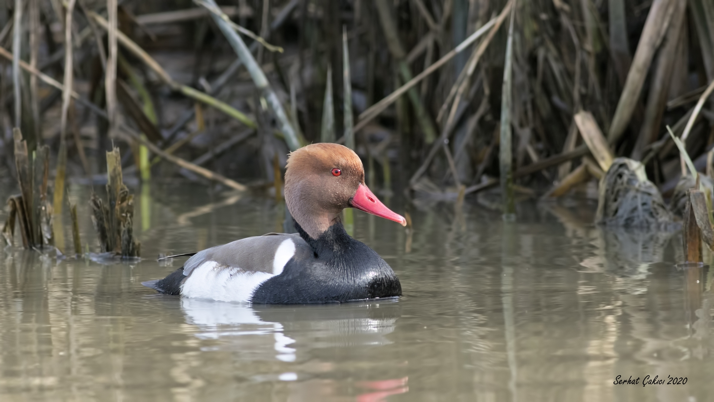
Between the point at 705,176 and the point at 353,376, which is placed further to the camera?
the point at 705,176

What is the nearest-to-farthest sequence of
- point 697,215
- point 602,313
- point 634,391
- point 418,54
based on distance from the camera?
point 634,391 < point 602,313 < point 697,215 < point 418,54

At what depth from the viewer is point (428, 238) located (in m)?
14.7

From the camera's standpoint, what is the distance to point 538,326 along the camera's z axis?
9.00m

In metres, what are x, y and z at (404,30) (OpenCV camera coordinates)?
(0.52, -1.87, 21.73)

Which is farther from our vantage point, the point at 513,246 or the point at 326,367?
the point at 513,246

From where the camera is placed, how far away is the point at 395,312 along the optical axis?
978cm

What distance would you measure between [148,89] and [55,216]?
9.67 m

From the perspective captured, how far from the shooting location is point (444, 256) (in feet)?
43.3

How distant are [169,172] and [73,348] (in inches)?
633

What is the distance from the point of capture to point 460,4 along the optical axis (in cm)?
1775

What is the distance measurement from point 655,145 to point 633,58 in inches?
96.5

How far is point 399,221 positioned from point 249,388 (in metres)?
3.55

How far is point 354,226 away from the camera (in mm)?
16437

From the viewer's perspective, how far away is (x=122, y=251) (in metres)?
13.1

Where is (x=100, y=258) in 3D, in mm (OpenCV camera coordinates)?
(-1696, 380, 13070)

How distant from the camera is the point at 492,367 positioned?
7.59 meters

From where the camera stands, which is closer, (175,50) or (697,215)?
(697,215)

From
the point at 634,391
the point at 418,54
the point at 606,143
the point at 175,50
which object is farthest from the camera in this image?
the point at 175,50

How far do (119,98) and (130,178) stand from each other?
6.90ft

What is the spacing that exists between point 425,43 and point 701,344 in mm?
12383

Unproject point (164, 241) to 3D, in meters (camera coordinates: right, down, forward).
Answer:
(-1.42, 0.30, 14.59)

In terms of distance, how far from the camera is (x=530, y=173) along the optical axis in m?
18.1
